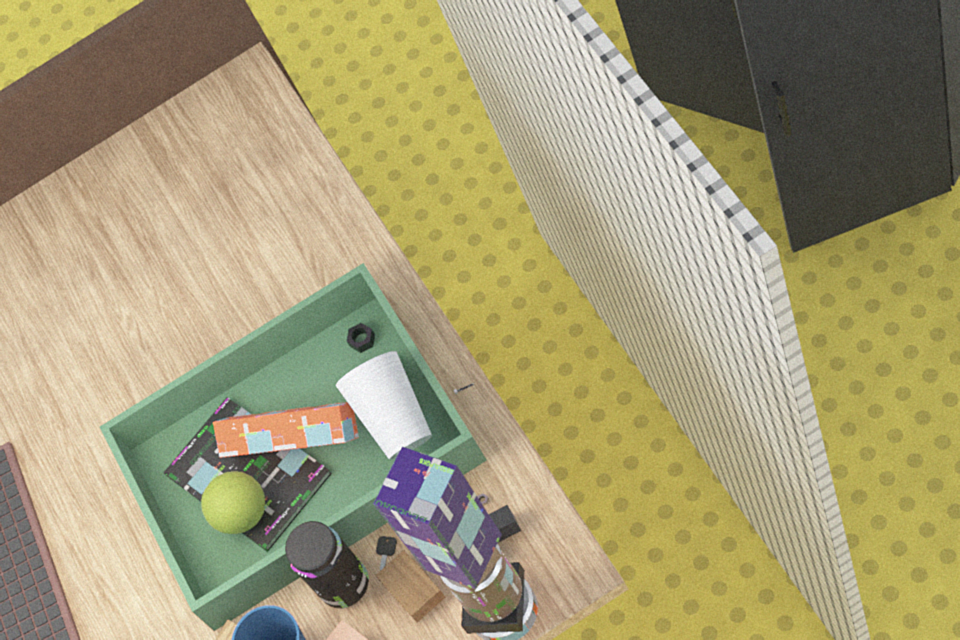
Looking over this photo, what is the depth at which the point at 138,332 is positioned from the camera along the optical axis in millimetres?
2723

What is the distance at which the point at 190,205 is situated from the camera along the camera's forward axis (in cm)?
279.9

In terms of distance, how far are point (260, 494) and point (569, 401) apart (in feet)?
3.683

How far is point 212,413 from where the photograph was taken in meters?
2.633

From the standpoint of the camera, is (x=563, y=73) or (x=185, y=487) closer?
(x=563, y=73)

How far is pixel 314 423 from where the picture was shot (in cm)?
248.8

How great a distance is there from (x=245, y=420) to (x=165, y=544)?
184 millimetres

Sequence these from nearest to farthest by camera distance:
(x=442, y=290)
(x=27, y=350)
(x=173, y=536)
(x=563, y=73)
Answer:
1. (x=563, y=73)
2. (x=173, y=536)
3. (x=27, y=350)
4. (x=442, y=290)

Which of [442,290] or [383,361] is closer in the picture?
[383,361]

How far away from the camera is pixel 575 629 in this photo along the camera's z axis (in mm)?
3332

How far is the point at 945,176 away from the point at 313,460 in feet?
4.737

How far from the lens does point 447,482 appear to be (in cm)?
205.7

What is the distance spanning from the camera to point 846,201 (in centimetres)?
345.3

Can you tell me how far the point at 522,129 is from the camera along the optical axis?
9.953 feet

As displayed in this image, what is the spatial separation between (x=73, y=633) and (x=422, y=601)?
0.459m

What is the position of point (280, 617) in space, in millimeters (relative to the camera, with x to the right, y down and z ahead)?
(-238, 355, 2397)

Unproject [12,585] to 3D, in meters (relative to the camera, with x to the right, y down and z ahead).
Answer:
(-0.599, 0.340, 2.572)
